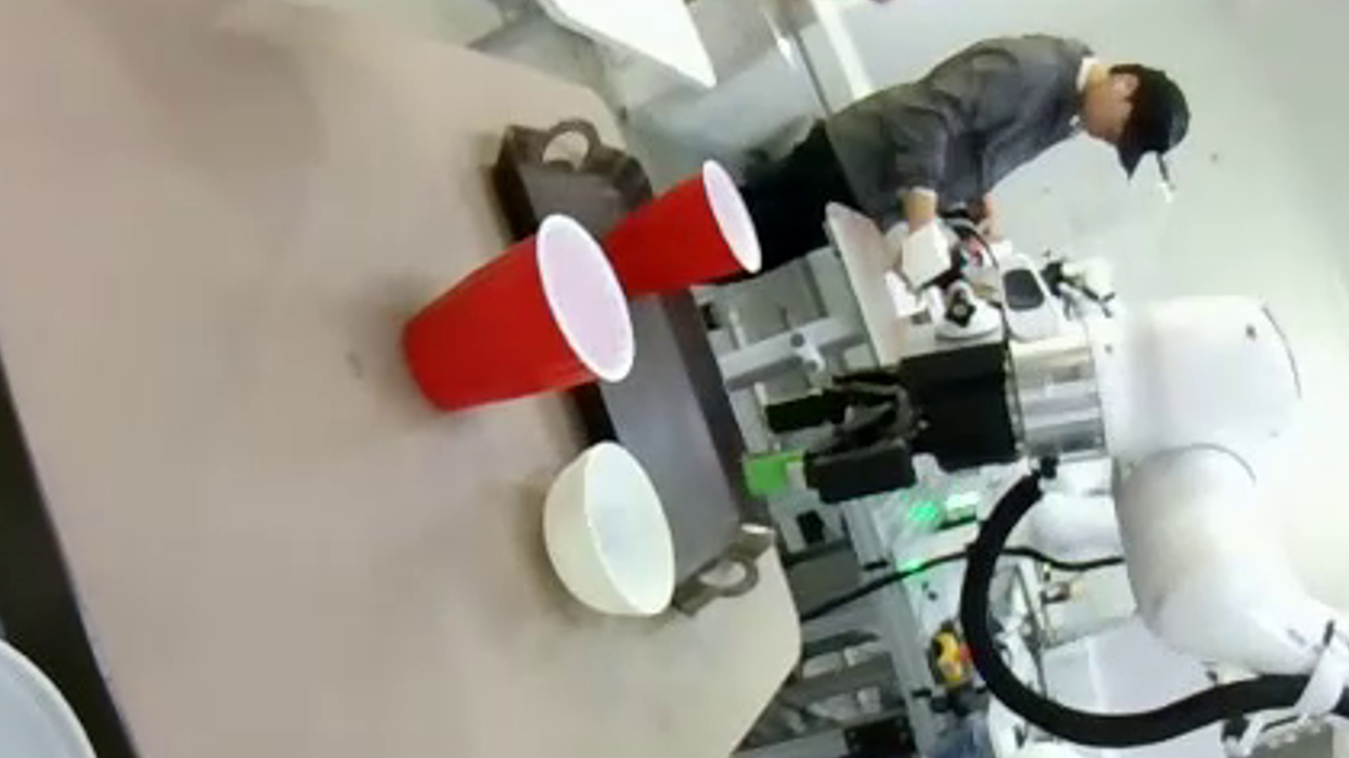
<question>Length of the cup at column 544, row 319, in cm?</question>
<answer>around 12.8 cm</answer>
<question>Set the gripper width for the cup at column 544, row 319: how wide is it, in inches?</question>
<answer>around 3.2 in</answer>
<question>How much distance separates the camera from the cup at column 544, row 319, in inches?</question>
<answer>around 24.2 in</answer>
